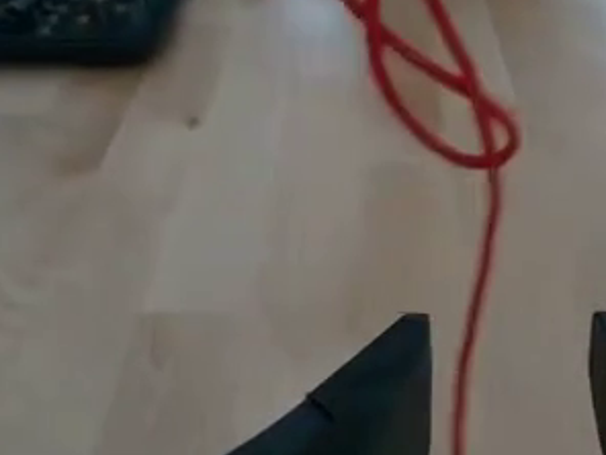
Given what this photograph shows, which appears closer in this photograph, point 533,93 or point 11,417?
point 11,417

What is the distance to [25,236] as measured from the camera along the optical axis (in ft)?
1.035

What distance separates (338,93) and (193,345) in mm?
181

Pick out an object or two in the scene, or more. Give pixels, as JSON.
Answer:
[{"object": "red-orange cord", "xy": [441, 83]}]

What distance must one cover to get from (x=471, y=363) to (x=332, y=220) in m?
0.097

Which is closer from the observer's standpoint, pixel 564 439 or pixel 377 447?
pixel 377 447

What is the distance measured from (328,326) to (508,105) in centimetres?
18.0

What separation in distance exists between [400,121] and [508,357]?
6.25 inches

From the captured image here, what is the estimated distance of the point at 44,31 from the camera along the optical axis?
42.6 cm

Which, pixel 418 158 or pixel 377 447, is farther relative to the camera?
pixel 418 158

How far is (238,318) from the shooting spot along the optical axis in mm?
266

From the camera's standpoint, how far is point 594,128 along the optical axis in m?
0.337

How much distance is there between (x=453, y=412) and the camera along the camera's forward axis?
0.732 feet

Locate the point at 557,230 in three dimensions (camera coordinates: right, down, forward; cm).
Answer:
(11.4, 0.1, 28.2)

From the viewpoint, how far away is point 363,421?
68 millimetres

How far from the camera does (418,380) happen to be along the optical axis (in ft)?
0.278

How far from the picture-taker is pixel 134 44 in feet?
1.362

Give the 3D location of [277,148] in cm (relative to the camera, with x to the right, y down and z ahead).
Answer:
(-1.1, -4.0, 34.7)
